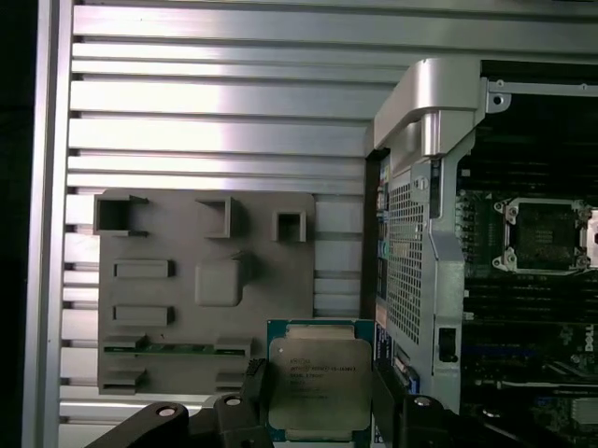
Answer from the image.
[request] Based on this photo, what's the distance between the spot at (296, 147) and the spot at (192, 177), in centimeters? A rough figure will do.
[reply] 11 cm
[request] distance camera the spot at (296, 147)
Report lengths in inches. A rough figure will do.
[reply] 15 in
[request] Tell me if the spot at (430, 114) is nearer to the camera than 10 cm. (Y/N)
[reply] N
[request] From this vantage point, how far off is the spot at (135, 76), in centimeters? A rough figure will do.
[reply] 38 cm
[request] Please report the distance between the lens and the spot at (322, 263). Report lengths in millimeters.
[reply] 383 mm
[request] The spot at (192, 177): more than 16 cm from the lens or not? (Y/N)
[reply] Y
